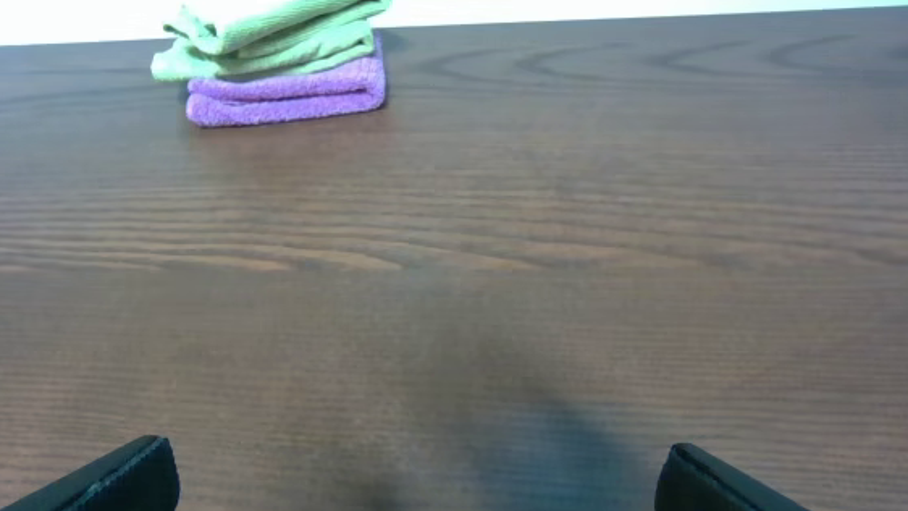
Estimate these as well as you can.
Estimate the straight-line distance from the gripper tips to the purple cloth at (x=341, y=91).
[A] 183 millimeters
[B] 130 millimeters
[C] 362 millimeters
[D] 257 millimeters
C
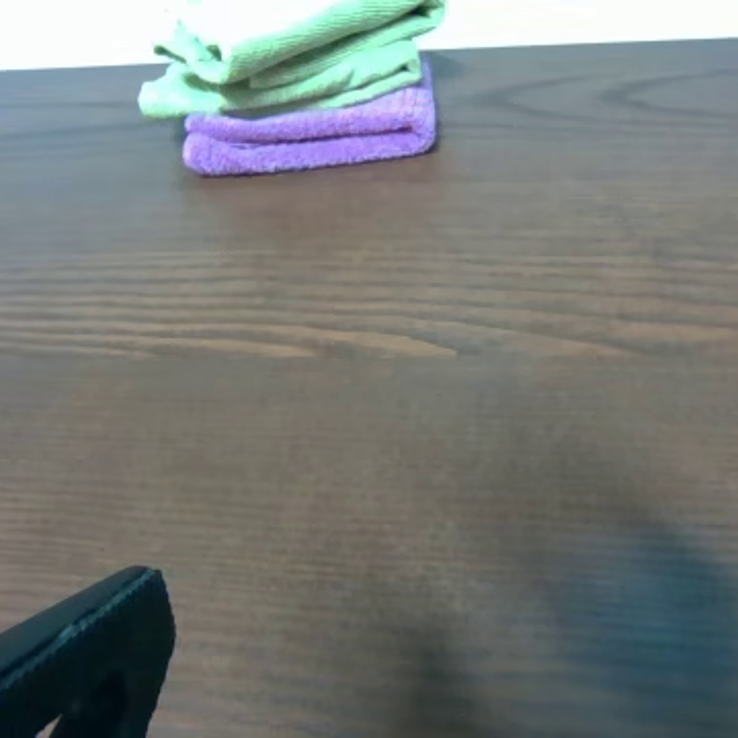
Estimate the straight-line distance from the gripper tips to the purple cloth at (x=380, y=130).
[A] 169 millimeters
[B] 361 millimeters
B
